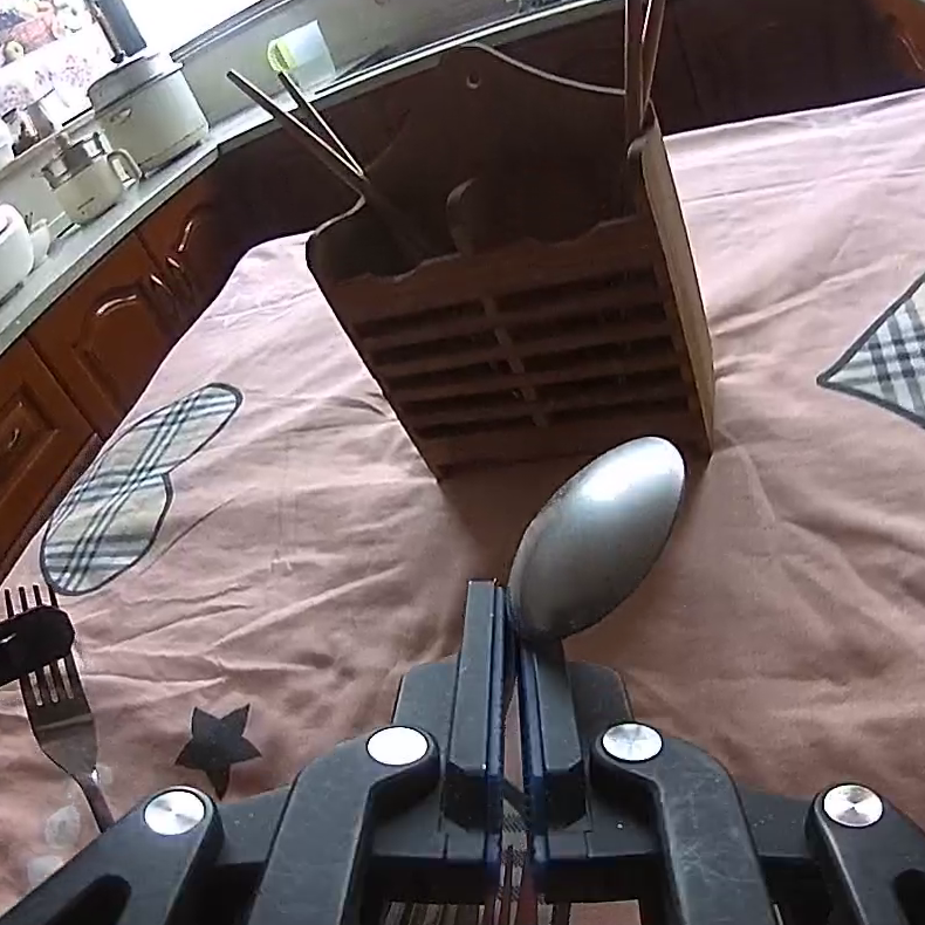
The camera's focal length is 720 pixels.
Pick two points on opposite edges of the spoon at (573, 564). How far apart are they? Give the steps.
True span: about 4.0 cm
Opposite edges: (515, 629), (677, 450)
Apparent span = sqrt((677 - 515)^2 + (629 - 450)^2) = 241 px
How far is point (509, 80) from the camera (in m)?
0.286
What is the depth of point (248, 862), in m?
0.063
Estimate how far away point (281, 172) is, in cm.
155.6
